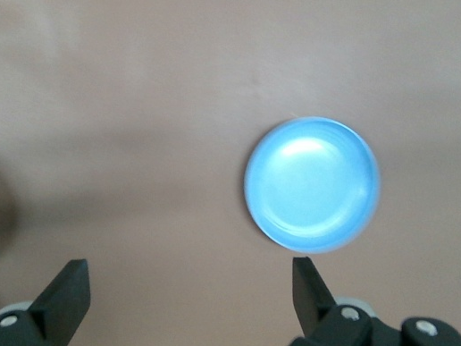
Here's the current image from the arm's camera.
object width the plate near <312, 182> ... 20 cm
